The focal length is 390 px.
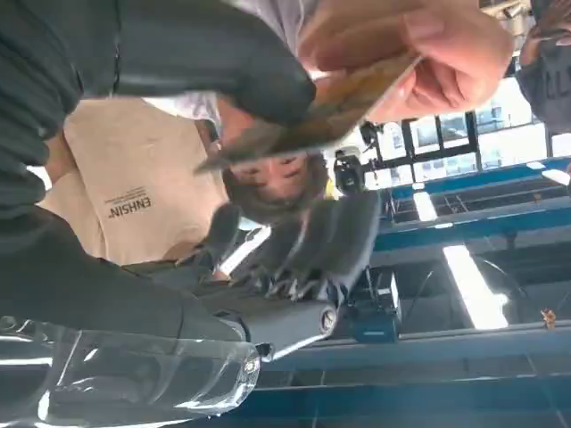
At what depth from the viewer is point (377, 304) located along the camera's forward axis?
2.11m

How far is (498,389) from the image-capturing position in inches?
74.72

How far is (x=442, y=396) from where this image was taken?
1985mm

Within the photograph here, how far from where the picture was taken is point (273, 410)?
7.596 feet

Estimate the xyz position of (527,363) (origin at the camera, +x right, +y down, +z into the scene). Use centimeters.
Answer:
(139.8, 86.2, 212.8)

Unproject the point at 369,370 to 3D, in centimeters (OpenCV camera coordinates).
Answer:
(53.8, 99.5, 241.2)

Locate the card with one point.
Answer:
[320,112]

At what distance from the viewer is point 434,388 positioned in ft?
6.51

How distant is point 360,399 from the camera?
212.7cm

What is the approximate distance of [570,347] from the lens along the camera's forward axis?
1.99m

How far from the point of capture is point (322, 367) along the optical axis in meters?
2.50
